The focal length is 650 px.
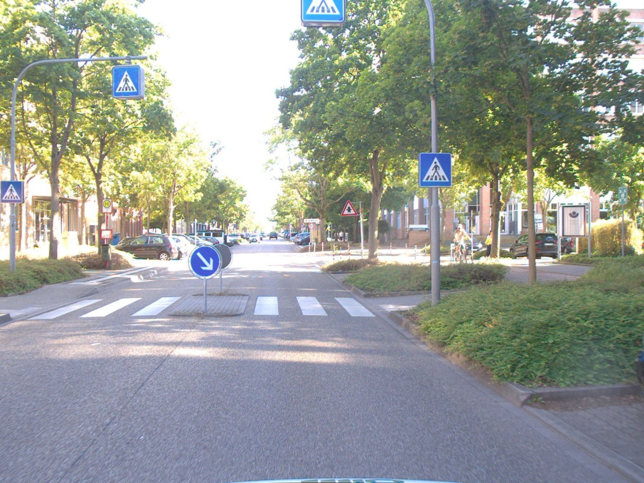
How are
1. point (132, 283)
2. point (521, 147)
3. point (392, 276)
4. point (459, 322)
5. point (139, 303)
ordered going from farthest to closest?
point (132, 283)
point (392, 276)
point (139, 303)
point (521, 147)
point (459, 322)

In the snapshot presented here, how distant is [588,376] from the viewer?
21.2 feet

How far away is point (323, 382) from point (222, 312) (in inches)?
246

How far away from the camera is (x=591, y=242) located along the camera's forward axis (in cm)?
3007

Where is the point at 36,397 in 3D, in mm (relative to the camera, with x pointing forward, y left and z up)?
(6342, 2793, -1456)

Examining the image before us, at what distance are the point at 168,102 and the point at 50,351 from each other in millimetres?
23403

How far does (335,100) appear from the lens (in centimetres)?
2535

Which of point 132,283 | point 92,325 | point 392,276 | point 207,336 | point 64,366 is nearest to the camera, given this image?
point 64,366

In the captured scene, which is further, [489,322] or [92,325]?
[92,325]

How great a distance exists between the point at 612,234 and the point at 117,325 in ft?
76.5

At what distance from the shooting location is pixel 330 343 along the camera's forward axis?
31.8 feet

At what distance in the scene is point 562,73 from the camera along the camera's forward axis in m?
12.6

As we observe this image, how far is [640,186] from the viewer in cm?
3711

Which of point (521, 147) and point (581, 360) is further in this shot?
point (521, 147)

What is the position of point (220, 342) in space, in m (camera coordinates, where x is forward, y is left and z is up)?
(9.65, 1.51, -1.42)

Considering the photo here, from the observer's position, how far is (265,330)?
1092 centimetres

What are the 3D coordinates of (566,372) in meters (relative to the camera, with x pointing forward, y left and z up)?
(6.60, -2.47, -1.26)

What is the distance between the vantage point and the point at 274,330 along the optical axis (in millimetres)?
11005

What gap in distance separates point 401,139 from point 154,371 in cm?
1684

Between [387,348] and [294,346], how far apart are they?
134cm

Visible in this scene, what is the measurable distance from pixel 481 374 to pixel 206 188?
52158mm

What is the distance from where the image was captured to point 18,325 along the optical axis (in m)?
12.1

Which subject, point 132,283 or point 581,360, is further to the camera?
point 132,283
